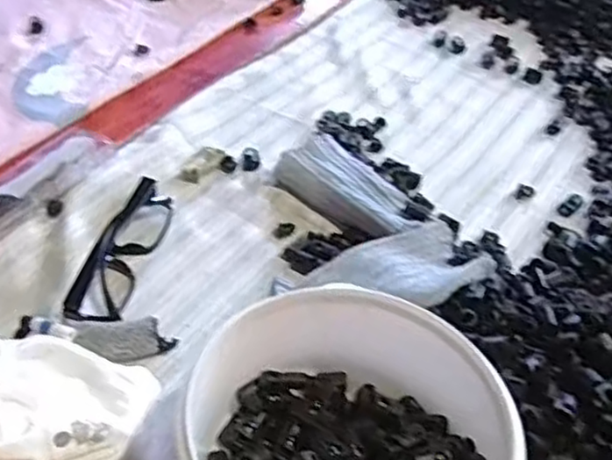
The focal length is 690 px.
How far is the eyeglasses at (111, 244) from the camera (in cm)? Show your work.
Edges: (155, 179), (80, 321)
Actual span: about 11.6 cm
Span in the image = sqrt((155 - 80)^2 + (321 - 179)^2) = 161 px
Distance = focal length * actual span / span in the image = 690 * 11.6 / 161 = 49.7 cm
